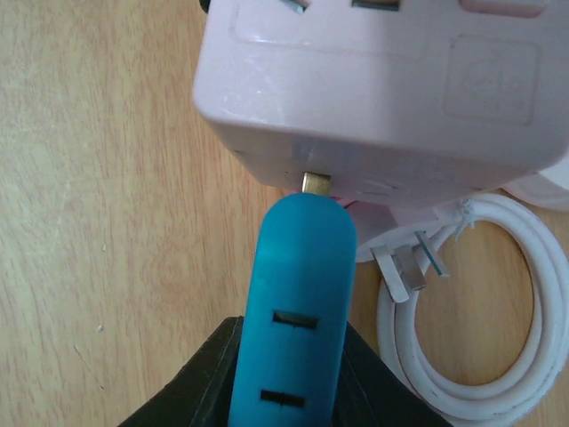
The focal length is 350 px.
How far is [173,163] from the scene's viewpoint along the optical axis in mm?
133

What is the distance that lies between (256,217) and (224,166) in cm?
2.4

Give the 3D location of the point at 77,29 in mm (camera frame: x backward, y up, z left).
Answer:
(-127, 67, 75)

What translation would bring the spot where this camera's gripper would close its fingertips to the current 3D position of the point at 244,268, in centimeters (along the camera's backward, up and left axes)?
(-4.2, 1.1, 1.5)

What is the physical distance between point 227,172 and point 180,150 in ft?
0.063

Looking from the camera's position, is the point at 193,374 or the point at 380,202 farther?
the point at 380,202

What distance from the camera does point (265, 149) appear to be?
0.066m

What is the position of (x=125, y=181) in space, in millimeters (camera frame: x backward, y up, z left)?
(-128, 11, 57)

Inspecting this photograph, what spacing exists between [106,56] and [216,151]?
53 mm

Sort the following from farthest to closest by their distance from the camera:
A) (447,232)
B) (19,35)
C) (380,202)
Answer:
1. (447,232)
2. (19,35)
3. (380,202)

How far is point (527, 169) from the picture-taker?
52mm

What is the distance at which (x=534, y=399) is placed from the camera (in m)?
0.161

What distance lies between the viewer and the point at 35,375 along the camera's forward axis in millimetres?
117

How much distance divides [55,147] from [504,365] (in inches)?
8.44

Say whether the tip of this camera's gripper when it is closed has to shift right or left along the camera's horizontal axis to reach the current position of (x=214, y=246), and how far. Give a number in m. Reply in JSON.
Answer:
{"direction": "left", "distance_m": 0.026}

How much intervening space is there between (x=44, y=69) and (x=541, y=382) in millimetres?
247

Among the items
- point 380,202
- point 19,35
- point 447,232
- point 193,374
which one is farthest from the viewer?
point 447,232

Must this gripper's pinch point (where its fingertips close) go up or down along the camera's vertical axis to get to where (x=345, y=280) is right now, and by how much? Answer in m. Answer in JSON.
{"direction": "up", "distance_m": 0.022}

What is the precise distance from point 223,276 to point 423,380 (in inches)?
3.71

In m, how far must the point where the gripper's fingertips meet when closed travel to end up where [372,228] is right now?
0.054

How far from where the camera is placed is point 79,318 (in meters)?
0.121

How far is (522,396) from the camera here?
0.158m

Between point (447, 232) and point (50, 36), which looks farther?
point (447, 232)

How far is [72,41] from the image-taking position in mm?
126

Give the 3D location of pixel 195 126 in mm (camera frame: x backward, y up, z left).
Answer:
(-136, 33, 34)

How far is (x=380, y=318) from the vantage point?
0.144 meters
